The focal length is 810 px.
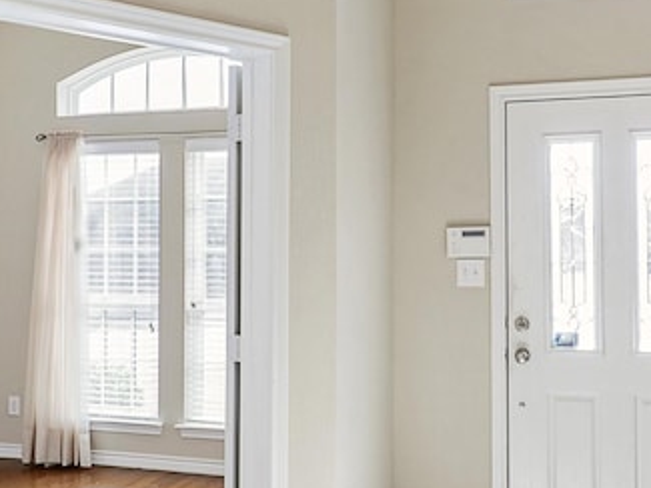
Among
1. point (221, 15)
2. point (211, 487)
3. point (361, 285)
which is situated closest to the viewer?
point (221, 15)

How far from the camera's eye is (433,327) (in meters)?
3.79

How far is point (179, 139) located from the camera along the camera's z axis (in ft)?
17.4

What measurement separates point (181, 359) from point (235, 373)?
7.97 ft

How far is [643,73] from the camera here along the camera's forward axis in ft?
11.5

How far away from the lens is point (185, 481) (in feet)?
16.9

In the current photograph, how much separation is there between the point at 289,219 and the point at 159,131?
8.87 ft

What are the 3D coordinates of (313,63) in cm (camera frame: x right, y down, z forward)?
(-4, -66, 296)

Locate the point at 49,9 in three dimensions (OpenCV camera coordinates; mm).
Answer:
(-796, -679, 2368)

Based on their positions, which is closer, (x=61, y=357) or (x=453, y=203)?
(x=453, y=203)

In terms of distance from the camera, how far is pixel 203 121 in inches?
207

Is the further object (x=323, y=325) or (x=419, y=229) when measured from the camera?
(x=419, y=229)

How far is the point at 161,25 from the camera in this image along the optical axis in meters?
2.61

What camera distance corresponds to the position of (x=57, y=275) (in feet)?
17.8

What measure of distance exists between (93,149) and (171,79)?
0.70 meters

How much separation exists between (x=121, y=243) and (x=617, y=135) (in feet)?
10.9

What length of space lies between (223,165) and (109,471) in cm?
214

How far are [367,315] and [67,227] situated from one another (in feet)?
9.15

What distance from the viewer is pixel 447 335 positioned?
12.4ft

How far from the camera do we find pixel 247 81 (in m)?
2.94

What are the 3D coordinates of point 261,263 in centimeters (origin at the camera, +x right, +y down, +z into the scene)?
(-23, 7, 288)

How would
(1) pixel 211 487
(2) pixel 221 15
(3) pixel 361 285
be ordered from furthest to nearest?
(1) pixel 211 487
(3) pixel 361 285
(2) pixel 221 15
